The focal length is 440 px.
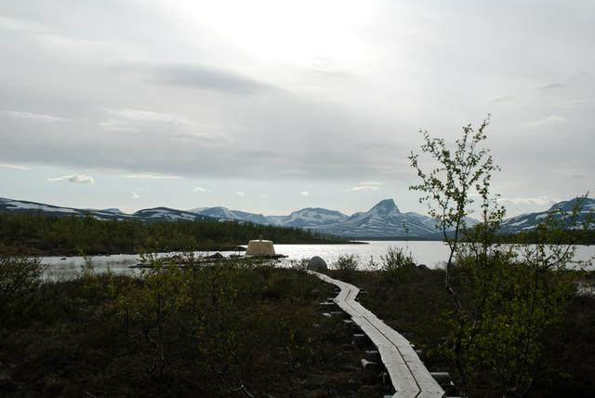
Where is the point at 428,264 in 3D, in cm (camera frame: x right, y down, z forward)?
(2209, 1108, 7475)

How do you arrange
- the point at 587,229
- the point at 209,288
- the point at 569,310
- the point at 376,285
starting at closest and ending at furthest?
1. the point at 587,229
2. the point at 209,288
3. the point at 569,310
4. the point at 376,285

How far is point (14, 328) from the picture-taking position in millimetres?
13250

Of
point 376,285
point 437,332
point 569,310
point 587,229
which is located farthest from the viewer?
point 376,285

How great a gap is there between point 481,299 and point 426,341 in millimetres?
6106

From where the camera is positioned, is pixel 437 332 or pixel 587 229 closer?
pixel 587 229

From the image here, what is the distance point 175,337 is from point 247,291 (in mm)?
7958

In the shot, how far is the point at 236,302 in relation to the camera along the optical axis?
18297mm

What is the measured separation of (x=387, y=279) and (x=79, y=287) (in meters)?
16.2

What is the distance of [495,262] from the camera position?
7.47 meters

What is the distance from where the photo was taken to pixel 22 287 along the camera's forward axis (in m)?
16.0

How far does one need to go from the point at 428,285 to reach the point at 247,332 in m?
13.2

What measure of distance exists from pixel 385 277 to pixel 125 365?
1787 centimetres

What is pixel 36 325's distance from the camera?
45.1ft

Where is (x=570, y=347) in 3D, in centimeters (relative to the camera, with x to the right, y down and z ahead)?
(744, 404, 1205)

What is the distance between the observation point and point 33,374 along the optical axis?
32.8ft

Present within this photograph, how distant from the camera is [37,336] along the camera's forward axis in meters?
12.6

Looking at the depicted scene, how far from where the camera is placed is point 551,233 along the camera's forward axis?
7.11 meters

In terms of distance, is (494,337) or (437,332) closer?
(494,337)

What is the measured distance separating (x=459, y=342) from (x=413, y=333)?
7.48 metres

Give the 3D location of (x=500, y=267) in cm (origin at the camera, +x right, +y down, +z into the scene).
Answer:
(344, 116, 748)

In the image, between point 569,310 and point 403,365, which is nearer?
point 403,365

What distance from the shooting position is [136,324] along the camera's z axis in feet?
47.3
